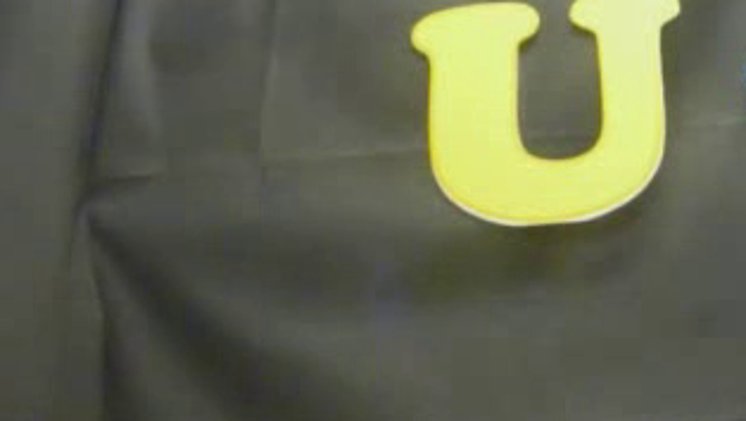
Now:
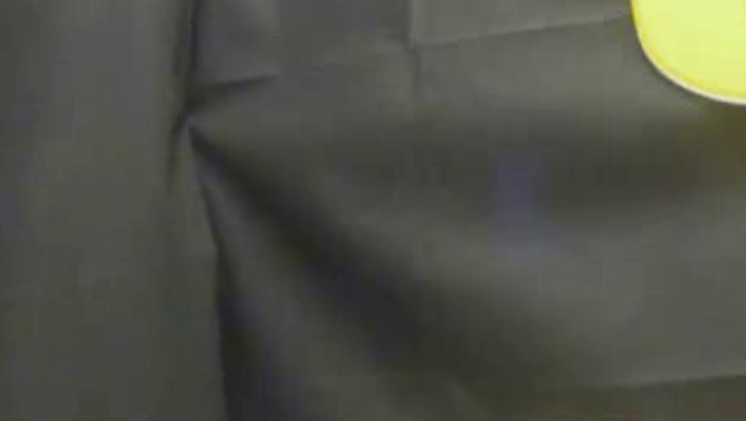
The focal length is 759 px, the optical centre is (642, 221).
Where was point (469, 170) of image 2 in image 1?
[297, 264]
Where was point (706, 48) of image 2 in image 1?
[482, 179]
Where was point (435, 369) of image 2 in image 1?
[268, 420]
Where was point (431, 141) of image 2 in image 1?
[270, 239]
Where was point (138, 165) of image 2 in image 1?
[48, 243]
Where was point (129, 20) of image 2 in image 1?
[46, 124]
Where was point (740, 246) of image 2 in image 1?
[499, 335]
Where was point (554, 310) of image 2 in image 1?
[357, 379]
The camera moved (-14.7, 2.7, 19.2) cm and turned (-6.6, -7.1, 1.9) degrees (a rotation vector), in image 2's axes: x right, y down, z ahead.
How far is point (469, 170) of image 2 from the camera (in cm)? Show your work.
In image 1: (297, 264)
Lens distortion: too large to triangulate
Depth ~ 74.6 cm
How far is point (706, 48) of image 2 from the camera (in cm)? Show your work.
In image 1: (482, 179)
Lens distortion: too large to triangulate
Depth ~ 71.9 cm
